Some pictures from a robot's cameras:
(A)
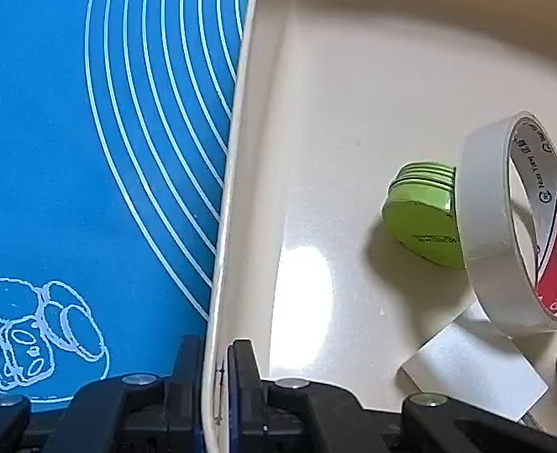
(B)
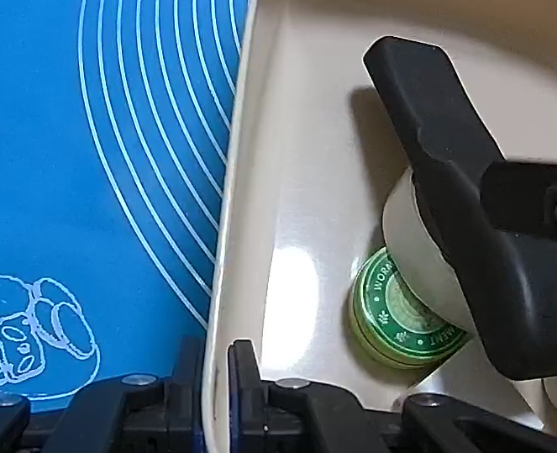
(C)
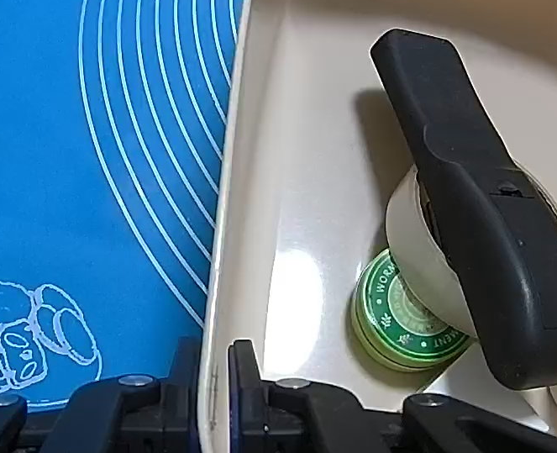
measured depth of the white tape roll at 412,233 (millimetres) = 229
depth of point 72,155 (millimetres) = 266
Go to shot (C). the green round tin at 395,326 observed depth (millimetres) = 227
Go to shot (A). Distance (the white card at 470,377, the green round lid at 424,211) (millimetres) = 65
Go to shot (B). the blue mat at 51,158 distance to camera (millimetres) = 261
